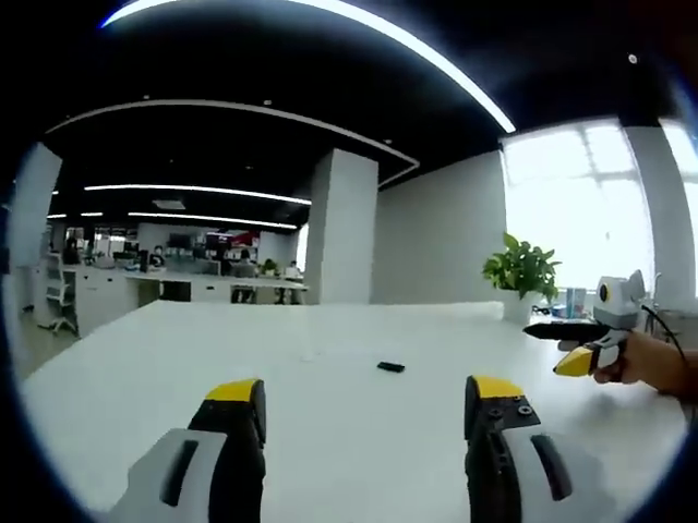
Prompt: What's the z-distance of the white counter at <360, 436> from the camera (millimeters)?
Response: approx. 168mm

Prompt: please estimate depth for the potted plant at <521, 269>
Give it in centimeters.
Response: approx. 75.5cm

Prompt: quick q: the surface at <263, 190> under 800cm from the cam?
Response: yes

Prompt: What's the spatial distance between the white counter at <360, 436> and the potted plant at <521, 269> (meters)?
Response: approx. 0.885m

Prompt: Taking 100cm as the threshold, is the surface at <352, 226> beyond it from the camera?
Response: yes

